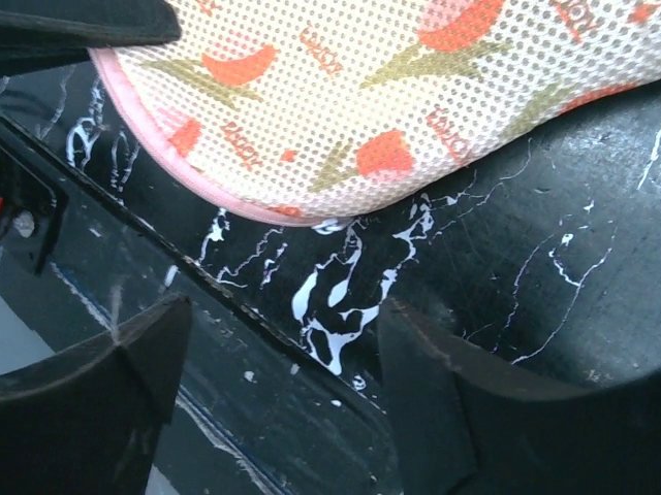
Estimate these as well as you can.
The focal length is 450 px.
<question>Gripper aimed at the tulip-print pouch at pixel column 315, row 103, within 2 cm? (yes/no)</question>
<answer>no</answer>
